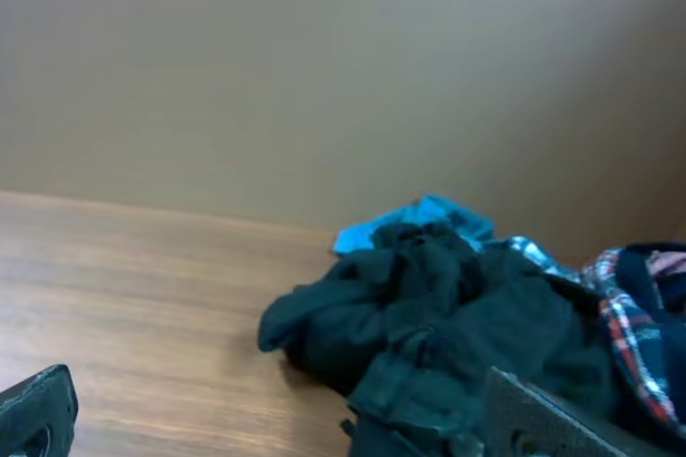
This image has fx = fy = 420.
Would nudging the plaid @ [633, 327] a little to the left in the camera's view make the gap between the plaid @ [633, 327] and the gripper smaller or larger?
smaller
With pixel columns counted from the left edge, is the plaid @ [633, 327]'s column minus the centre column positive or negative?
positive
